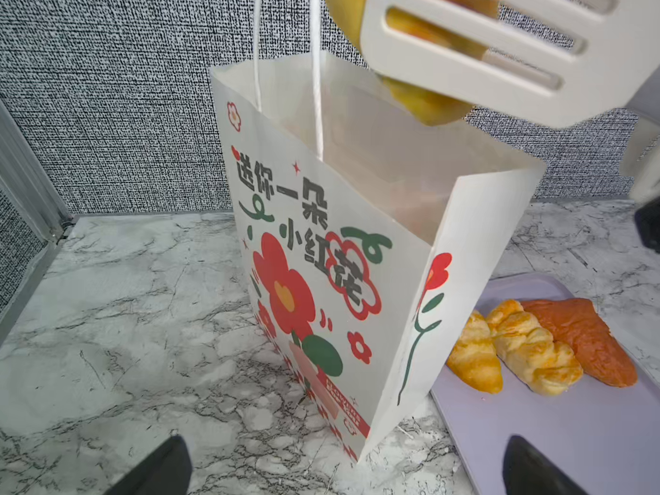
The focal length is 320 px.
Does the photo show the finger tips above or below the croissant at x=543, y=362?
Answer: Below
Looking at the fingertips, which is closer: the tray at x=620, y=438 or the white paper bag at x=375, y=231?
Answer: The white paper bag
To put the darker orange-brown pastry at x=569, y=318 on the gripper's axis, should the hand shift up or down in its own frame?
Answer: Down
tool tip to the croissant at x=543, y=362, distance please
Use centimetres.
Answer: 34.9 centimetres
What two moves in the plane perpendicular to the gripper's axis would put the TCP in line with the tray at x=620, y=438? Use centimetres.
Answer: 30.1 centimetres to the right / 21.7 centimetres down
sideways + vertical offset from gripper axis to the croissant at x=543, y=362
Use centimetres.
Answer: 22.7 centimetres to the right / 15.7 centimetres down
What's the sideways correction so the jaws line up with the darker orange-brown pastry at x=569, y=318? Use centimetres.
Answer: 28.1 centimetres to the right
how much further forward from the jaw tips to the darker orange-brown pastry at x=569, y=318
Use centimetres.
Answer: 26.2 centimetres
